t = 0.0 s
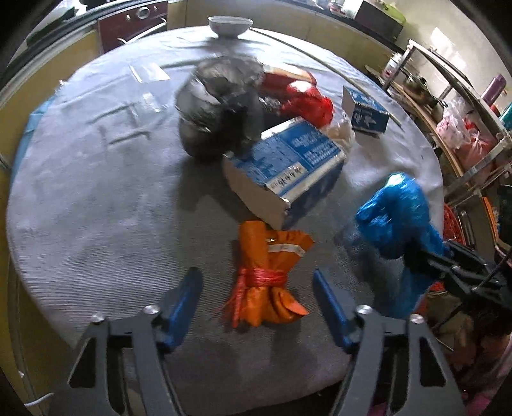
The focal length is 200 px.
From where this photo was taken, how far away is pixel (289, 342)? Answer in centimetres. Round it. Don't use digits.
twelve centimetres
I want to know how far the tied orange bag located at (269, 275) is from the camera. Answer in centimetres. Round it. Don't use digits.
twelve centimetres
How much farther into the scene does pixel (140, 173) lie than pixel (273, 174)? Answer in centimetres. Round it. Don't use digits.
two centimetres
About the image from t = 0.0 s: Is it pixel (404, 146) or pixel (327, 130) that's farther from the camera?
pixel (404, 146)
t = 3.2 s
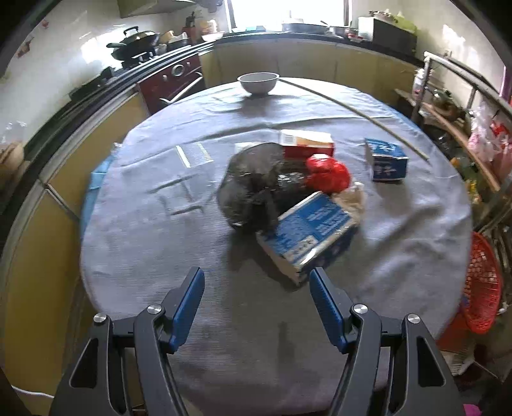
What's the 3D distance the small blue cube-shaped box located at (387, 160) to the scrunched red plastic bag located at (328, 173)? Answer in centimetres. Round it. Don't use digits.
thirteen centimetres
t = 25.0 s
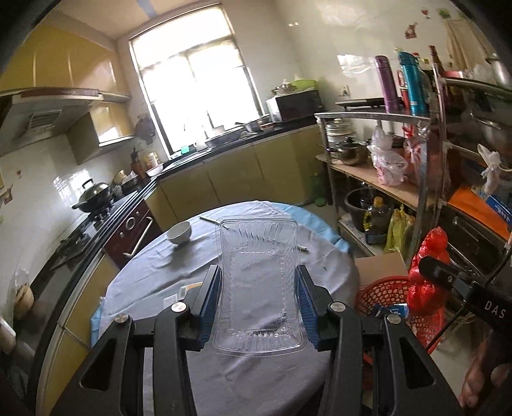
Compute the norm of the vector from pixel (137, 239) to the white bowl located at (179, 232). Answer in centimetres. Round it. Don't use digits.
forty-three centimetres
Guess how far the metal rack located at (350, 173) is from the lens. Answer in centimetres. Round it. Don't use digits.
eighty-seven centimetres
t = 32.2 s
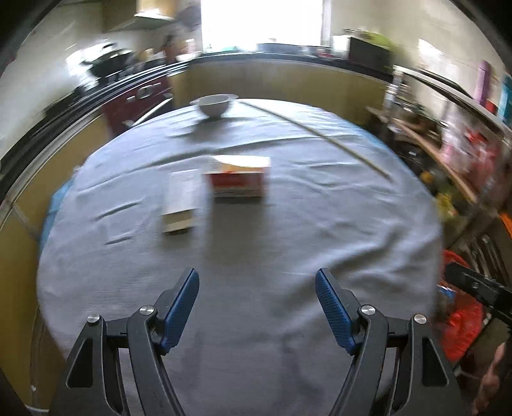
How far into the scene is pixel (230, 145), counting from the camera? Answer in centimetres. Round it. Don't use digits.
thirty-nine centimetres
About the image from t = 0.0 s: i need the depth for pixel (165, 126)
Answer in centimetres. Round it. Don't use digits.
eighteen centimetres
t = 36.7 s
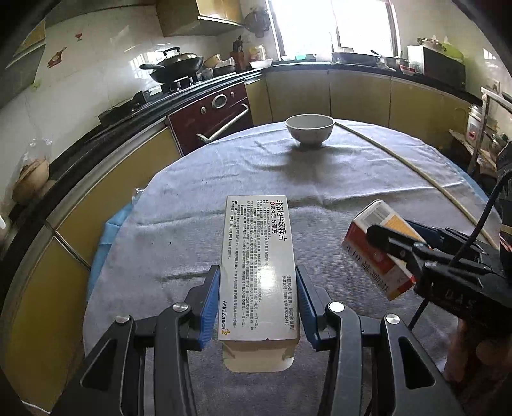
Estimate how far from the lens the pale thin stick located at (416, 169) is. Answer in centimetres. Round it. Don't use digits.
thirty centimetres
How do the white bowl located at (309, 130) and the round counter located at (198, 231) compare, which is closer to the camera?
the round counter
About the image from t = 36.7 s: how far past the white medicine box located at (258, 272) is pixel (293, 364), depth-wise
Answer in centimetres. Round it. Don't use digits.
four centimetres
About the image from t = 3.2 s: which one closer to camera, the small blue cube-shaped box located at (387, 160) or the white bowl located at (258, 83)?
the small blue cube-shaped box
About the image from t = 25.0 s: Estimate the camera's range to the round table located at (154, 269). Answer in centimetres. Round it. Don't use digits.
sixty-five centimetres
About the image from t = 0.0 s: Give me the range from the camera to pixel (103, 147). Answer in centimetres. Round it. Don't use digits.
sixteen centimetres
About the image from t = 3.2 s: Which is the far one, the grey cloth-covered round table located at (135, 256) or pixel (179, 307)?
the grey cloth-covered round table located at (135, 256)
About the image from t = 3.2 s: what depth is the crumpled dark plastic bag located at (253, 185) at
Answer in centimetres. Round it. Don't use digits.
twenty centimetres
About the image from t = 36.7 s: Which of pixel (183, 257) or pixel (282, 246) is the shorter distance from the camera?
pixel (282, 246)
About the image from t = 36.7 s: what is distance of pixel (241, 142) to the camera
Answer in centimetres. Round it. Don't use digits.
fifty-one centimetres
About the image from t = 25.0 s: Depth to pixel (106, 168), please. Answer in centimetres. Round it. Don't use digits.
one hundred fifty-one centimetres
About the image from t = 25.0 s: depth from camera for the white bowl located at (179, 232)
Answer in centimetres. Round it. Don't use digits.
seventy-five centimetres
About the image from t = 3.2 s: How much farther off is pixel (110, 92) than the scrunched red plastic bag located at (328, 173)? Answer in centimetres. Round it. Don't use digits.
twelve centimetres
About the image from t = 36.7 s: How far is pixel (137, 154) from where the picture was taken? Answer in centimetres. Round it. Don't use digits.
forty-one centimetres
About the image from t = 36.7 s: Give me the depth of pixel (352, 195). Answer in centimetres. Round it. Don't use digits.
twenty-nine centimetres
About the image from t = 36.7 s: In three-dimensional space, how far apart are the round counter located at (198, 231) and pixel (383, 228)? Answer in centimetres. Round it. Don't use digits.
twenty-five centimetres
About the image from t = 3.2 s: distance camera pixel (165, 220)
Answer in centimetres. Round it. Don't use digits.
twenty-six centimetres
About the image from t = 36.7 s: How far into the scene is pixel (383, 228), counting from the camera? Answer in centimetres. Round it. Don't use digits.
thirteen centimetres
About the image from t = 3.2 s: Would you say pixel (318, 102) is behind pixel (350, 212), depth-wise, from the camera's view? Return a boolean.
true
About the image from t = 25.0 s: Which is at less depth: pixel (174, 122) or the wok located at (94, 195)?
the wok located at (94, 195)
